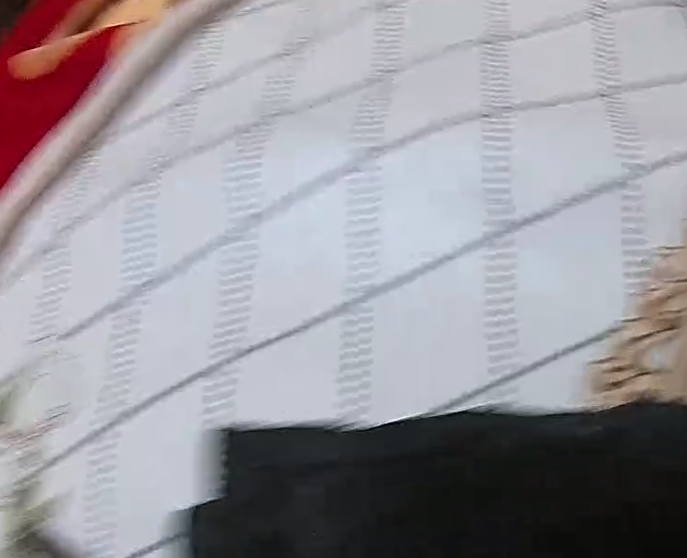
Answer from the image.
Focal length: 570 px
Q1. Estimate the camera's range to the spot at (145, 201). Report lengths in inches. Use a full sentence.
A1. The spot at (145, 201) is at a depth of 11.0 in.

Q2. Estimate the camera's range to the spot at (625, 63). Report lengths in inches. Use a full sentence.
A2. The spot at (625, 63) is at a depth of 9.8 in.

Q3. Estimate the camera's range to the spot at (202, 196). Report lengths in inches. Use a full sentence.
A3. The spot at (202, 196) is at a depth of 10.6 in.

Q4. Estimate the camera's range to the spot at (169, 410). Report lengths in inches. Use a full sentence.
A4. The spot at (169, 410) is at a depth of 9.0 in.

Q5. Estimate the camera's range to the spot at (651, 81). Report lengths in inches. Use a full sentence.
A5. The spot at (651, 81) is at a depth of 9.5 in.

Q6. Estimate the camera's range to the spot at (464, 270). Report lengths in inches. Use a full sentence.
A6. The spot at (464, 270) is at a depth of 8.6 in.

